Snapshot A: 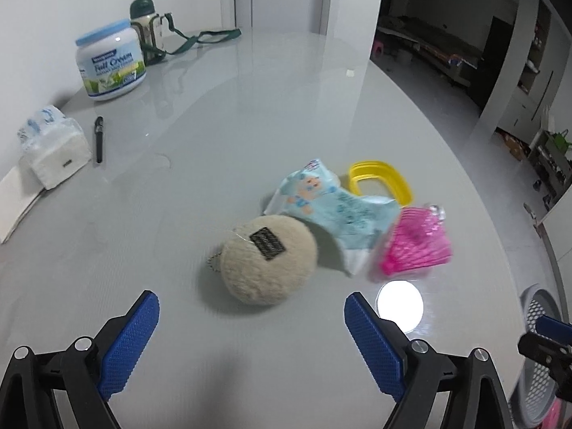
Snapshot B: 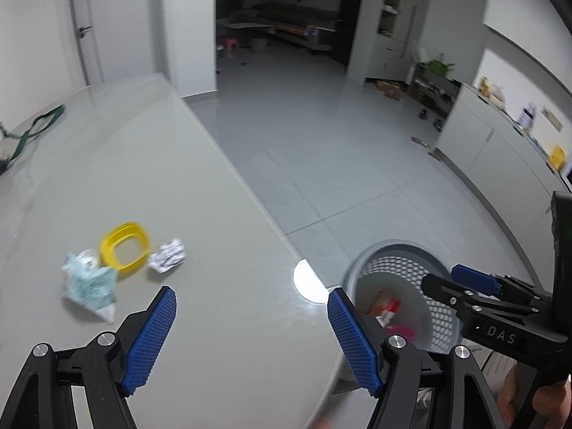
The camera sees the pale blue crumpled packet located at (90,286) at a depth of 0.25 metres.
